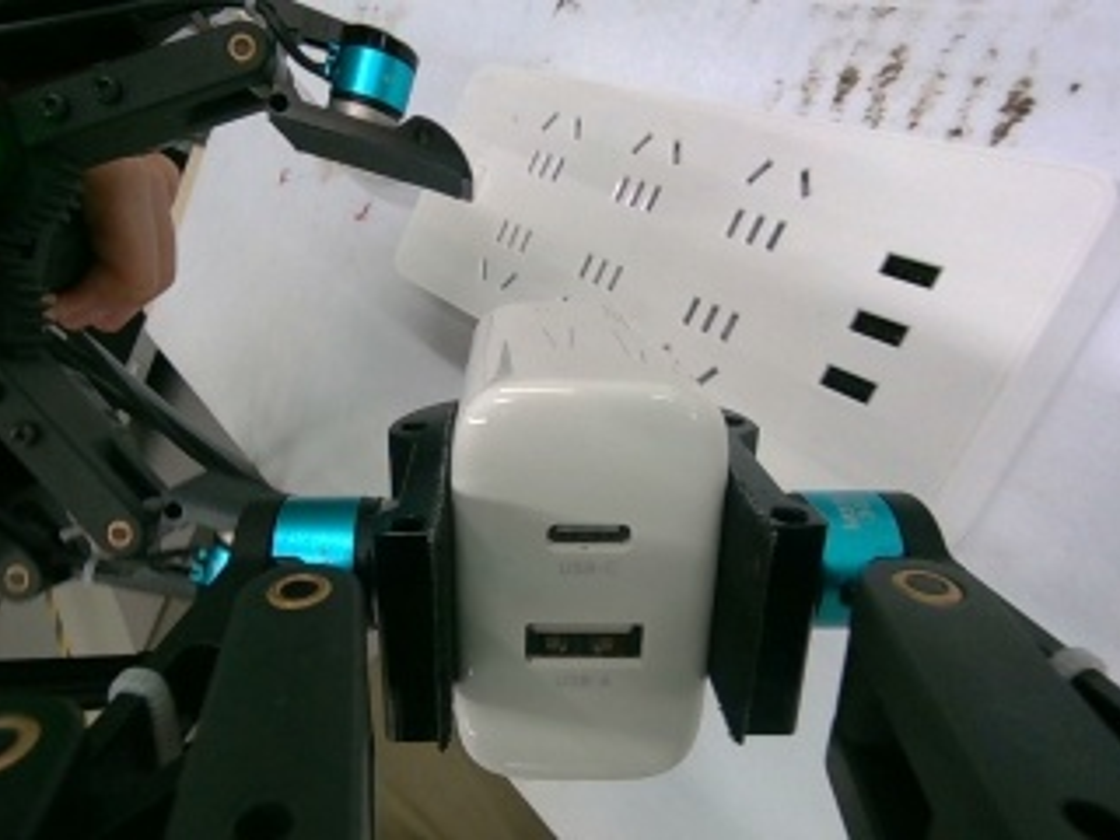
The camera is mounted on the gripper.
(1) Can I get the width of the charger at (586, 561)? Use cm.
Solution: The charger at (586, 561): about 2.9cm.
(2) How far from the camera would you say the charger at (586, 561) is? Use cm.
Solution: Approximately 8.6cm.
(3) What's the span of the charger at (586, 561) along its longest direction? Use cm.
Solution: 5.5cm or so.
